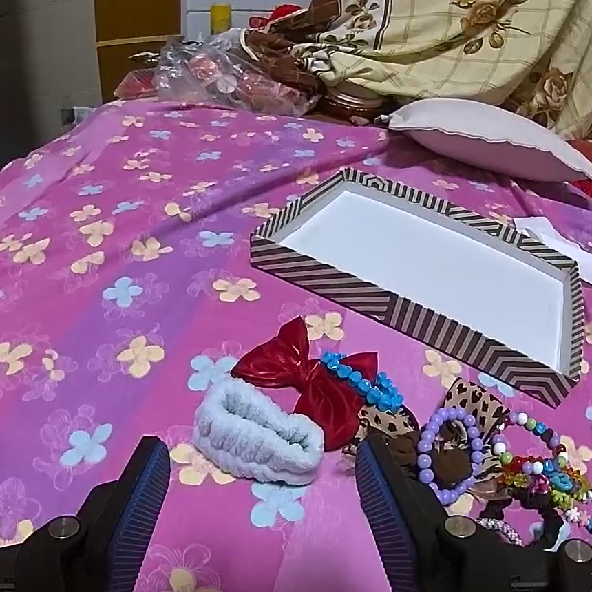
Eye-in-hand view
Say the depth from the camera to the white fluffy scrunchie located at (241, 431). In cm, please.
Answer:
From the lens, the white fluffy scrunchie located at (241, 431) is about 24.0 cm away.
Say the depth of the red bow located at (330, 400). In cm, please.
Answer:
From the lens, the red bow located at (330, 400) is about 29.1 cm away.
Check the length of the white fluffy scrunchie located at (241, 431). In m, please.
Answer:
The span of the white fluffy scrunchie located at (241, 431) along its longest direction is 0.077 m.
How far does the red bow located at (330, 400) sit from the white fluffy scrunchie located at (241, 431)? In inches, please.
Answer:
The 3D distance between the white fluffy scrunchie located at (241, 431) and the red bow located at (330, 400) comes to 3.1 in.
